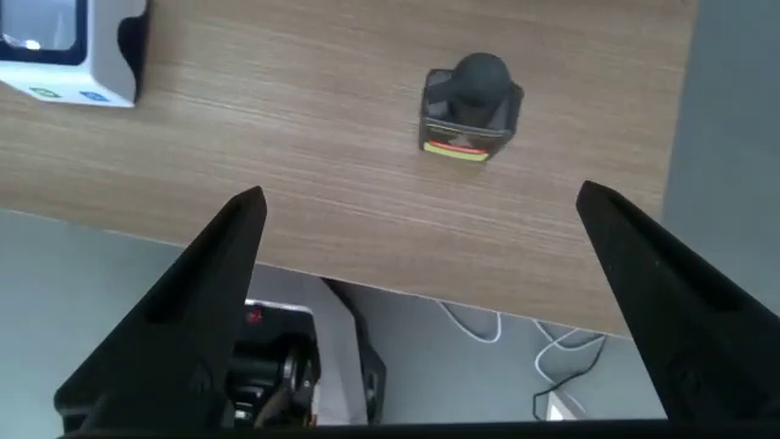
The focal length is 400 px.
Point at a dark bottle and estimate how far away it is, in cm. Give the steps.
Position in the image: (471, 109)
Endpoints: (422, 96), (519, 114)
Span in pixels = √((519 - 422)² + (114 - 96)²) = 99 px
True span ≈ 6.1 cm
Distance from the camera = focal length × true span / span in pixels = 400 × 6.1 / 99 = 24.6 cm
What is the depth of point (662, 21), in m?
0.36
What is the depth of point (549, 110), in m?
0.36
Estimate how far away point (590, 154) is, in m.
0.35
